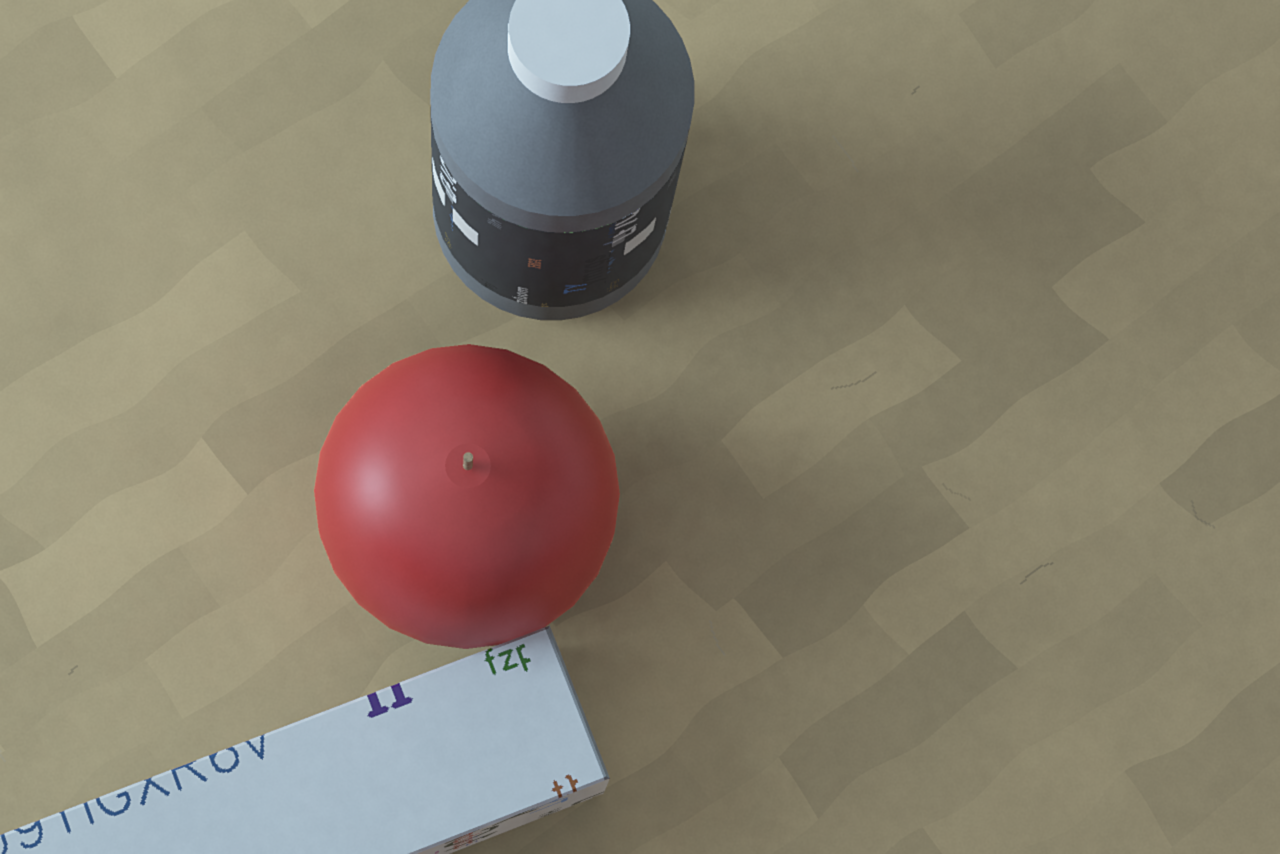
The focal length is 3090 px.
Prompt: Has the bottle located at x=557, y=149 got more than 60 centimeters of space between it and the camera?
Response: Yes.

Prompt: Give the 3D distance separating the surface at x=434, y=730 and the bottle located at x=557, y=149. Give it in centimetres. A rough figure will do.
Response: In the real scene, the surface at x=434, y=730 and the bottle located at x=557, y=149 are separated by 16 centimeters, point to point.

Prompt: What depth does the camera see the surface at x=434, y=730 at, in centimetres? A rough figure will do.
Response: From the lens, the surface at x=434, y=730 is about 83 centimeters away.

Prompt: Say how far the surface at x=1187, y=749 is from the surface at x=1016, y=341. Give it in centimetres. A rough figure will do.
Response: The distance of the surface at x=1187, y=749 from the surface at x=1016, y=341 is about 13 centimeters.

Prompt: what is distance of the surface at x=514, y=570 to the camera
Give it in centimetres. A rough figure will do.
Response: By my estimate, the surface at x=514, y=570 is 81 centimeters from the camera.

